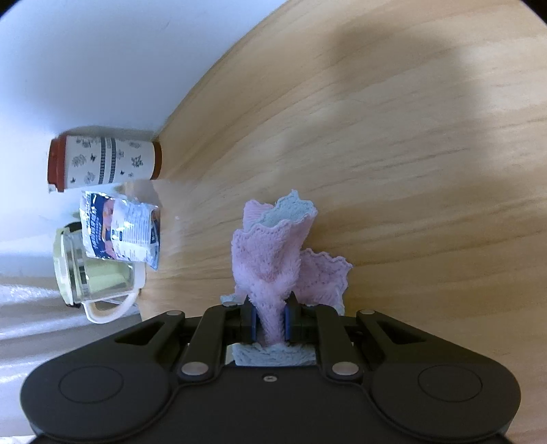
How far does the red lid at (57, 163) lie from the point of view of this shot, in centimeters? 24.9 cm from the camera.
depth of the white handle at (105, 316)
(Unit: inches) Estimated at 19.1 in.
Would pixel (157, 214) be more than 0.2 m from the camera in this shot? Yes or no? Yes.
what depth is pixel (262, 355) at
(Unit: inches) Roughly 4.2 in.
